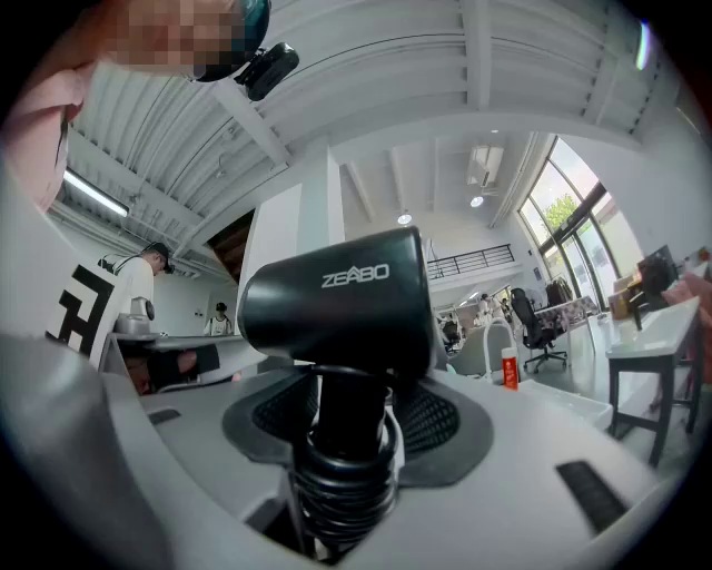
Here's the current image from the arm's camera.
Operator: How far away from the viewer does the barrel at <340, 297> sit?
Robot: Somewhere near 3.3 inches.
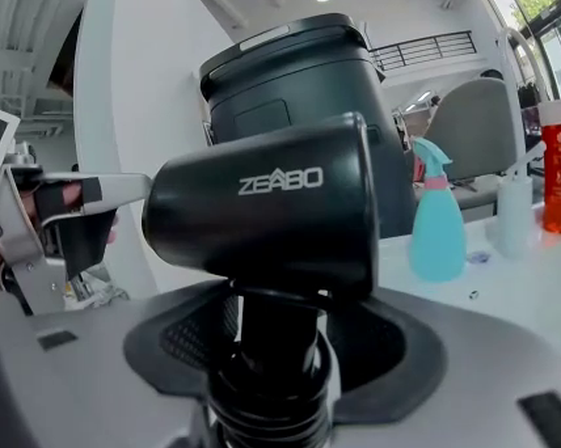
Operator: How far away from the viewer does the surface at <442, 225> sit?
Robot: Somewhere near 8.6 inches.
